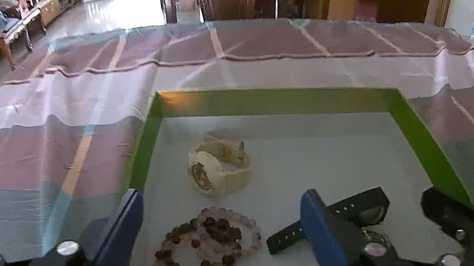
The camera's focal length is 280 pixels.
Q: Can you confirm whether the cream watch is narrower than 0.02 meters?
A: No
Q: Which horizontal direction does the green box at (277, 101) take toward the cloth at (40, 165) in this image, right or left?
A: Left
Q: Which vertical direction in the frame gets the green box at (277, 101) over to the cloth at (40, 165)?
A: Down
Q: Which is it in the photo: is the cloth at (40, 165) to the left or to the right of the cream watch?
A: Left
